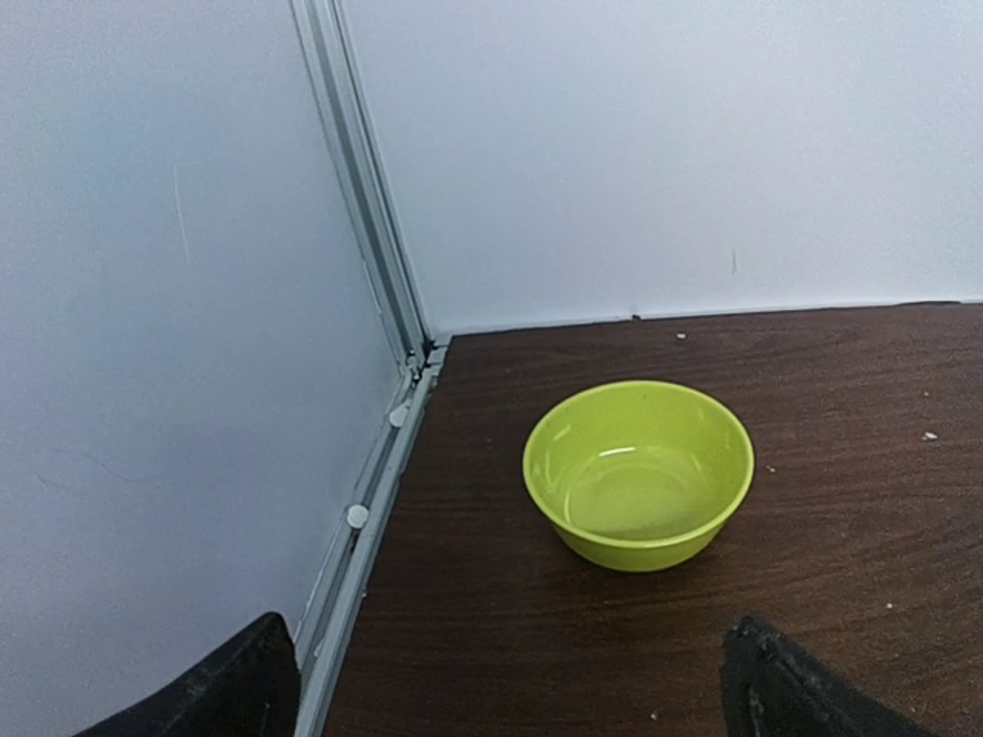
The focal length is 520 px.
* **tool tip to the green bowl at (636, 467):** 8.1 inches.
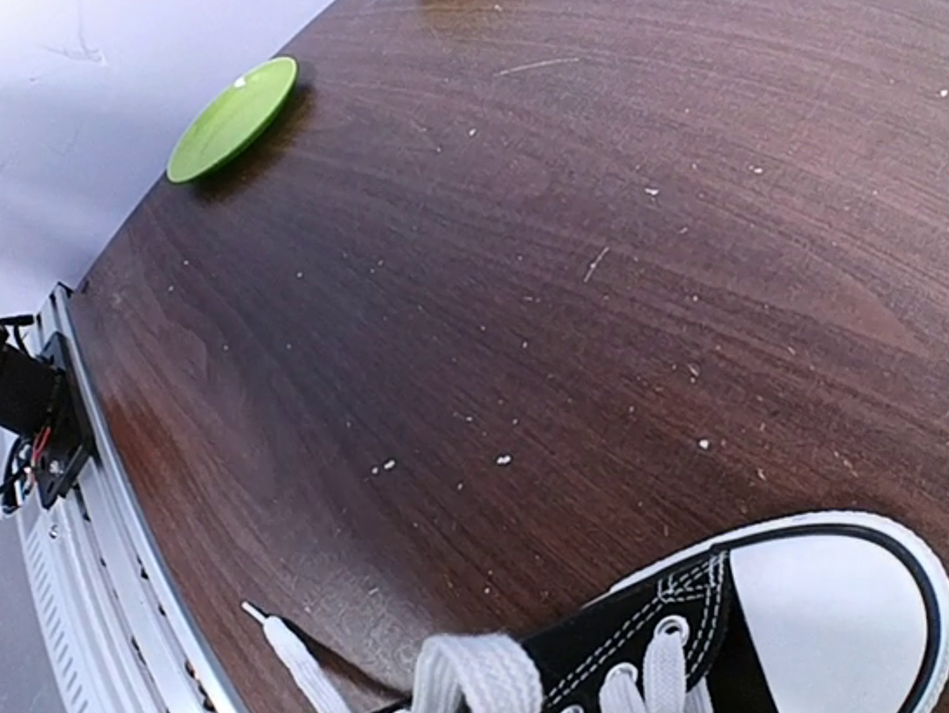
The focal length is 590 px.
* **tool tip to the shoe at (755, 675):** 2.6 inches.
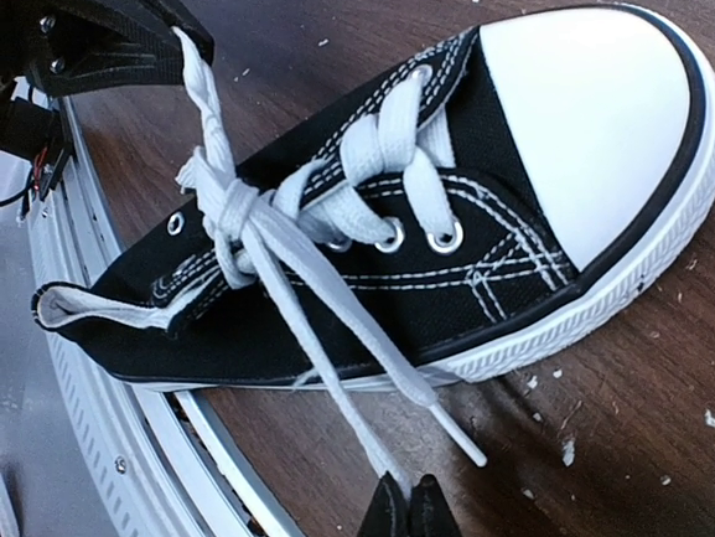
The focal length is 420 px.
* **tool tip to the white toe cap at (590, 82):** 4.0 inches.
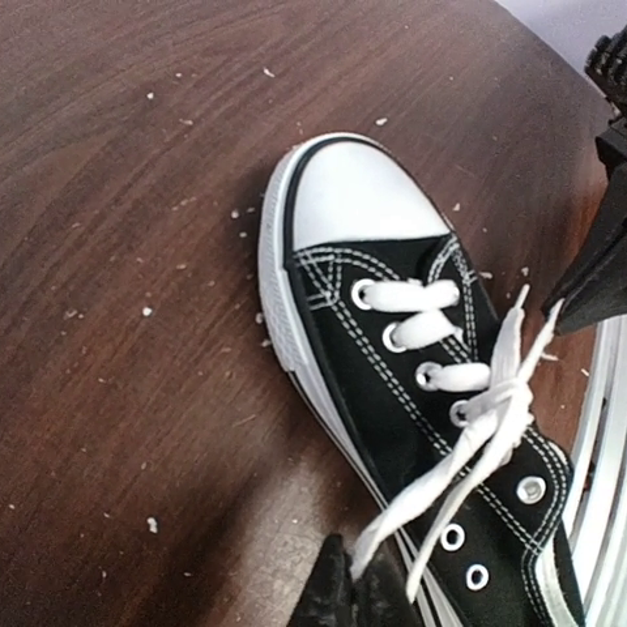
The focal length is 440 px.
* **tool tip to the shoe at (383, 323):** 2.8 inches.
